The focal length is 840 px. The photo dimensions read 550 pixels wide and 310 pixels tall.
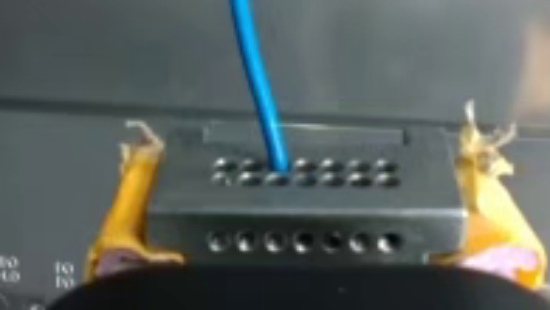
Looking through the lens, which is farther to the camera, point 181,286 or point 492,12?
point 492,12

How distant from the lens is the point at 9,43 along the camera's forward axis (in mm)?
257

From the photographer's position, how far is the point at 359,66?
22.6 centimetres

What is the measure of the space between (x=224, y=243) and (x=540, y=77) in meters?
0.13

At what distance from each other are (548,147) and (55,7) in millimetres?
145

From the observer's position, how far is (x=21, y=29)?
10.03 inches

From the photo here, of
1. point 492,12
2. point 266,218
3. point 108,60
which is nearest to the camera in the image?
point 266,218

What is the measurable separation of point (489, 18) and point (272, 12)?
0.06 metres

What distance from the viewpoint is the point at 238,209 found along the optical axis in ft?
0.37

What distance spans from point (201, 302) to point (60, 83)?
18.4cm

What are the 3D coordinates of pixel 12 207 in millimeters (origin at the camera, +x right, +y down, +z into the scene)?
(-83, 16, 272)

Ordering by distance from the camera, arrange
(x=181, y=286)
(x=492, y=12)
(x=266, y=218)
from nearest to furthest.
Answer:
1. (x=181, y=286)
2. (x=266, y=218)
3. (x=492, y=12)

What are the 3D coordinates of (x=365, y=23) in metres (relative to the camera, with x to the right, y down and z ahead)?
(0.024, -0.035, 0.222)

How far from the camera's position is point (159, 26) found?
241mm

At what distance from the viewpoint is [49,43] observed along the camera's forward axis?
9.96 inches

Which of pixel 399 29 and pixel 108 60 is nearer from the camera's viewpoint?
pixel 399 29

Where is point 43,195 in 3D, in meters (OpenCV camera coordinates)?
(-0.072, 0.013, 0.268)

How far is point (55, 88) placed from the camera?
0.841ft

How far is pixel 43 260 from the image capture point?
10.79 inches

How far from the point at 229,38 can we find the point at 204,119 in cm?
2.6

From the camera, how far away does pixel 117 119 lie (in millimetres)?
253

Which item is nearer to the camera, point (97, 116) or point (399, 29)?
point (399, 29)
